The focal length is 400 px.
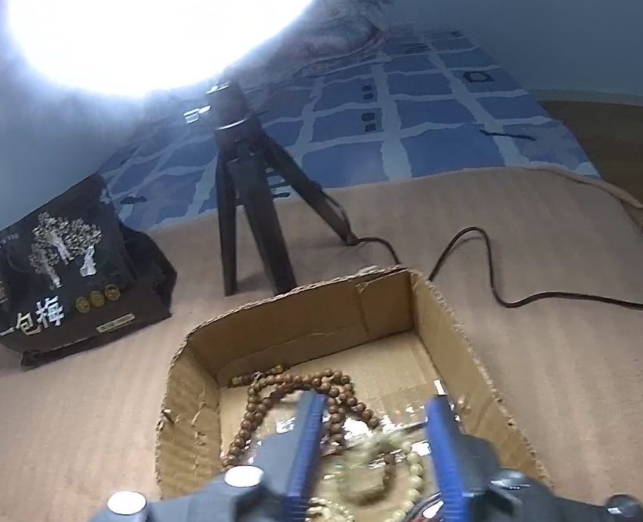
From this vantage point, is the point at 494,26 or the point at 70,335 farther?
the point at 494,26

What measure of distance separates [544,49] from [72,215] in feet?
5.230

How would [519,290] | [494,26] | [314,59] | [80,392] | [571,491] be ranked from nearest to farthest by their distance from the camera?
1. [571,491]
2. [519,290]
3. [80,392]
4. [314,59]
5. [494,26]

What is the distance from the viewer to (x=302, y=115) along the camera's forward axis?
724 millimetres

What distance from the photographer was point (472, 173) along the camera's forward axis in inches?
16.75

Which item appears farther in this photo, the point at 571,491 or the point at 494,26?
the point at 494,26

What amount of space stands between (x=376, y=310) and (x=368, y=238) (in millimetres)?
123

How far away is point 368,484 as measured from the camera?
204mm

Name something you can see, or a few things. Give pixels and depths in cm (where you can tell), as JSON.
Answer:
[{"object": "black printed bag", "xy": [65, 276], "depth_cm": 33.1}, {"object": "brown bead necklace", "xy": [251, 418]}, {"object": "cream bead bracelet", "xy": [404, 504]}, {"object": "shallow cardboard box", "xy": [301, 315], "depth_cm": 26.5}, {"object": "black tripod", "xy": [263, 216], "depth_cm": 26.4}]

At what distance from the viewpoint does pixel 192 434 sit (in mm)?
224

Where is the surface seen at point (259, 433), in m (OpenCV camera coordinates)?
(-0.044, 0.113, 0.244)

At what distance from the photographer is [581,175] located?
1.268 ft

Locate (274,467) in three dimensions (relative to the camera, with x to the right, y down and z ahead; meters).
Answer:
(-0.012, 0.046, 0.080)

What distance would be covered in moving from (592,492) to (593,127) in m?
1.415

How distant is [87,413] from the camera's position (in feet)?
1.001

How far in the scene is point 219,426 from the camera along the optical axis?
254 millimetres

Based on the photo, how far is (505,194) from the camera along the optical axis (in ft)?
1.262

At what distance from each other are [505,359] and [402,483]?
11.3 cm
